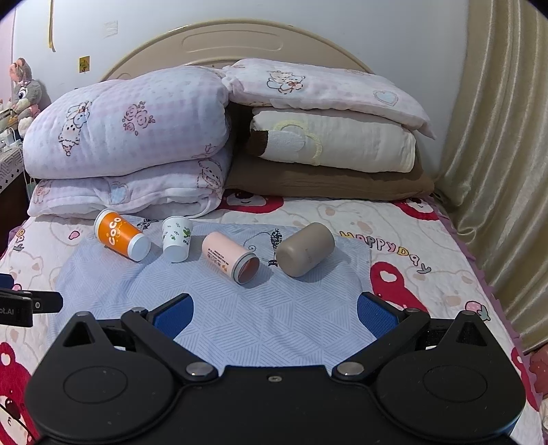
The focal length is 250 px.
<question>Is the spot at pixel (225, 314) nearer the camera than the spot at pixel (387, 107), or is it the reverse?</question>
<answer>spot at pixel (225, 314)</answer>
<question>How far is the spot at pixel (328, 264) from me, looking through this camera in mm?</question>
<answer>531</answer>
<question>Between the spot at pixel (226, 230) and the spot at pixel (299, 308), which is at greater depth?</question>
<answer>spot at pixel (226, 230)</answer>
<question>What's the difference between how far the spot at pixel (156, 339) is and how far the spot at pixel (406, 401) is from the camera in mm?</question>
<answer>22</answer>
